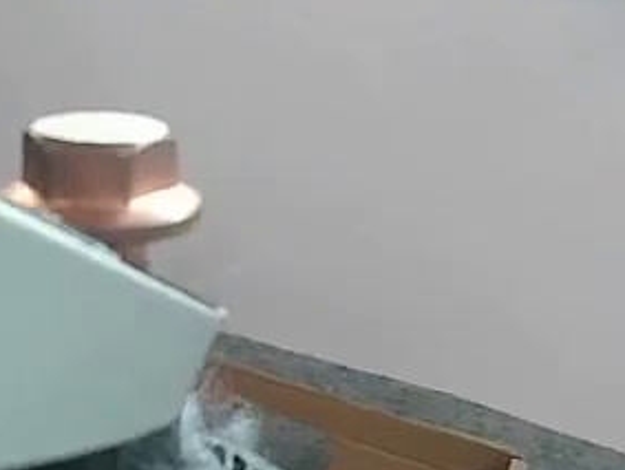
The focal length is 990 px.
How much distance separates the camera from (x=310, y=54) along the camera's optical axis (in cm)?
43.1

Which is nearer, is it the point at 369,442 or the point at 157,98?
the point at 369,442

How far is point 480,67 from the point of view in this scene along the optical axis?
1.332 ft

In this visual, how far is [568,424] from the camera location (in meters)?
0.465

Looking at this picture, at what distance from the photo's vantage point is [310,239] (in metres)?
0.472

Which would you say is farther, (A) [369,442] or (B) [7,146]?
(B) [7,146]

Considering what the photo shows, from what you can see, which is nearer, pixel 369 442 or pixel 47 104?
pixel 369 442

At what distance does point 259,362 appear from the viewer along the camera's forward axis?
50.0 centimetres

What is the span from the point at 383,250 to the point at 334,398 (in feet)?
0.333

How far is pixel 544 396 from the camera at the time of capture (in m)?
0.463

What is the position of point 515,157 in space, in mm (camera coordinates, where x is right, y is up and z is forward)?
(82, 31, 418)

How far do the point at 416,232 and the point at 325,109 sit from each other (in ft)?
0.224

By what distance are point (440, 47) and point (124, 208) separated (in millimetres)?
327

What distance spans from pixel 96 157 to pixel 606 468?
0.433 meters

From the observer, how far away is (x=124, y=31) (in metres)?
0.460

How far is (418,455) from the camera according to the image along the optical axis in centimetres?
37.2

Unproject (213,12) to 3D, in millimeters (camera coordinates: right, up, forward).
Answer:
(-44, 98, 439)

